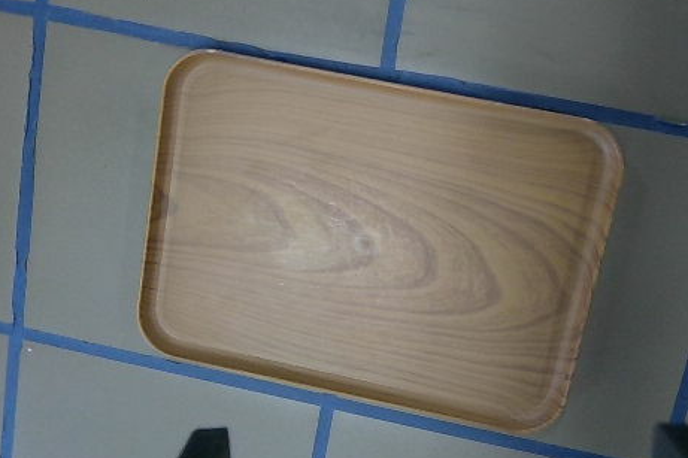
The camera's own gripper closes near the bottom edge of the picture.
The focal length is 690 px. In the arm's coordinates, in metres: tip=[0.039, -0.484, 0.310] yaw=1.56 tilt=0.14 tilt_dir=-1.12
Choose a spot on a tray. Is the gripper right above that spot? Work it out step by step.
Tray: at (384, 243)
Spot straight below the gripper: (459, 202)
Gap right in the picture ≈ -0.052 m
Gap up in the picture ≈ -0.030 m
Picture right, in the arm's axes = (cos(yaw), sin(yaw)) = (cos(1.56), sin(1.56)) = (0.011, 1.000)
Picture up, in the arm's axes = (-sin(yaw), cos(yaw)) = (-1.000, 0.011)
Move = gap right · picture right + gap up · picture up = -0.052 · (0.011, 1.000) + (-0.030) · (-1.000, 0.011) = (0.029, -0.052) m
New position = tip + move = (0.039, -0.484) + (0.029, -0.052) = (0.068, -0.536) m
Distance to move = √(0.029² + (-0.052)²) = 0.060 m
Lined up (within 0.02 m)? 0.060 ≥ 0.02, so no
